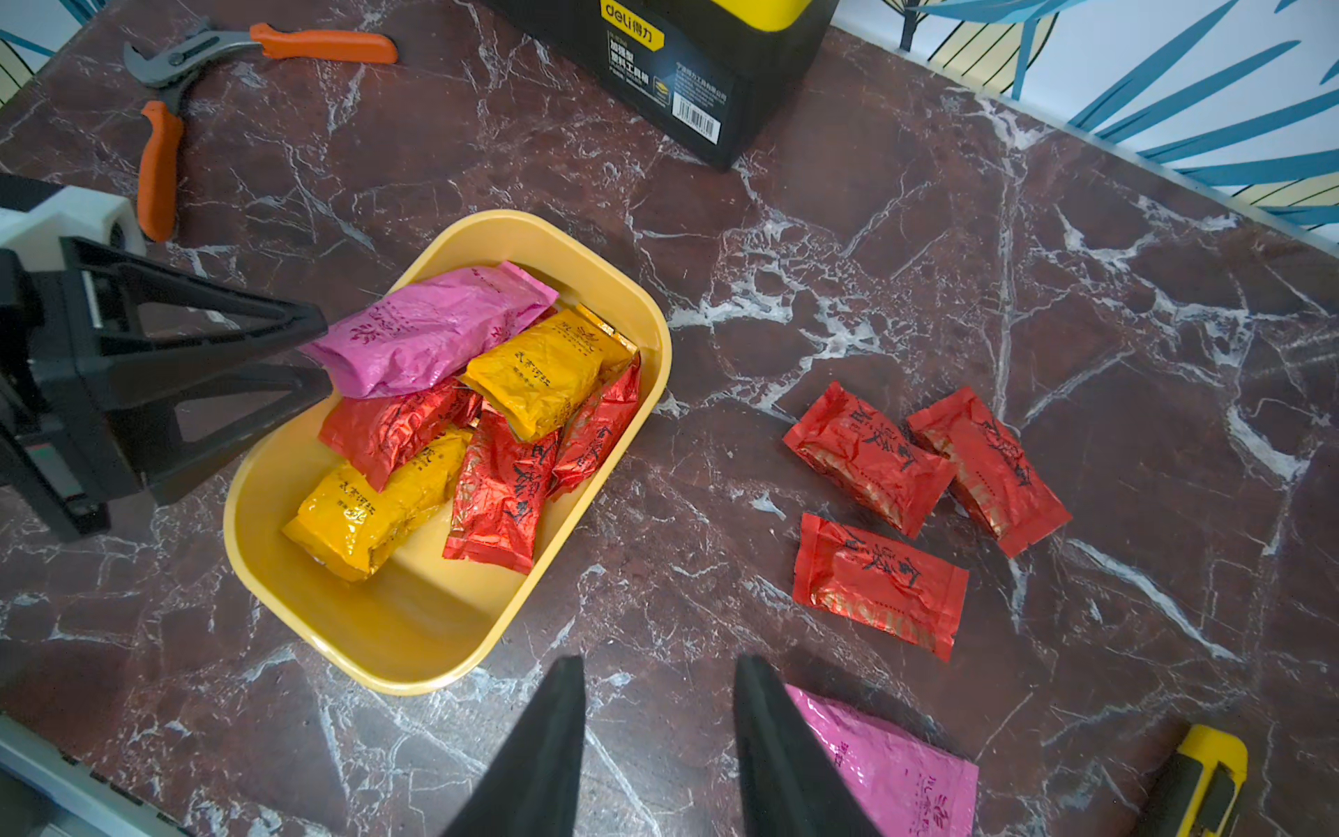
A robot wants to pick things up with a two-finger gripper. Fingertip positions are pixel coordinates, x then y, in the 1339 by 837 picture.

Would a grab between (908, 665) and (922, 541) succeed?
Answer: Yes

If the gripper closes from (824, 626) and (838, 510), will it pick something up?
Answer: Yes

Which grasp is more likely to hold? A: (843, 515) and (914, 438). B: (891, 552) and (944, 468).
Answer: A

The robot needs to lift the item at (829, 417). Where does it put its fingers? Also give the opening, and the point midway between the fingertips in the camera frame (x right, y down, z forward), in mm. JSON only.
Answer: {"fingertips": [[822, 511], [891, 412]], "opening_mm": 86, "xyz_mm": [140, 31, 329]}

